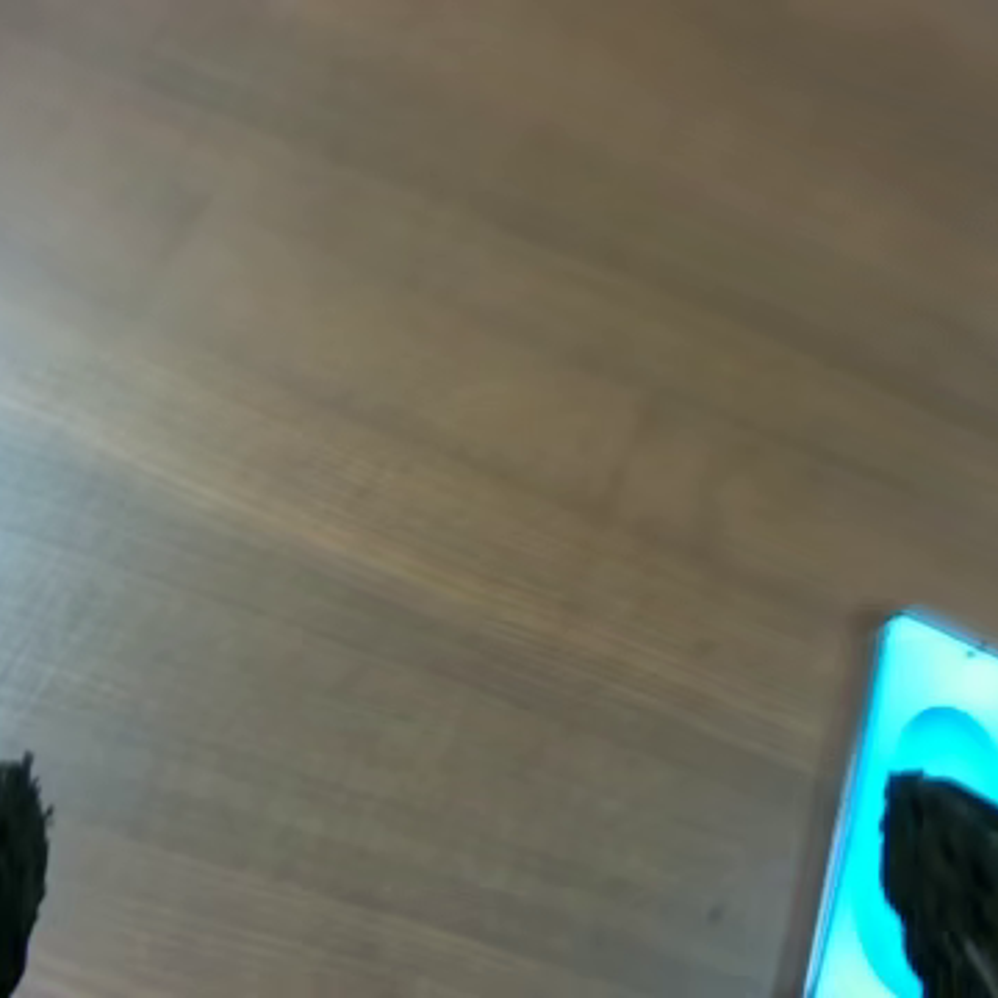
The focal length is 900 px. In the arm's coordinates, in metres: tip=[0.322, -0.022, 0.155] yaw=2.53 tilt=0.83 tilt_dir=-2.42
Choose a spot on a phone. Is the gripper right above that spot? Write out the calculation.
Phone: at (957, 722)
Spot straight below the gripper: (321, 820)
Gap right in the image ≈ 0.213 m
Gap up in the image ≈ 0.034 m
Image right, in the arm's axes = (cos(yaw), sin(yaw)) = (cos(2.53), sin(2.53)) = (-0.819, 0.574)
Image up, in the arm's axes = (-sin(yaw), cos(yaw)) = (-0.574, -0.819)
Move = gap right × image right + gap up × image up = 0.213 × (-0.819, 0.574) + 0.034 × (-0.574, -0.819) = (-0.194, 0.094) m
Goal = tip + move = (0.322, -0.022) + (-0.194, 0.094) = (0.128, 0.072) m
Length of the move = √((-0.194)² + 0.094²) = 0.216 m
Lined up (within 0.02 m)? 0.216 ≥ 0.02, so no
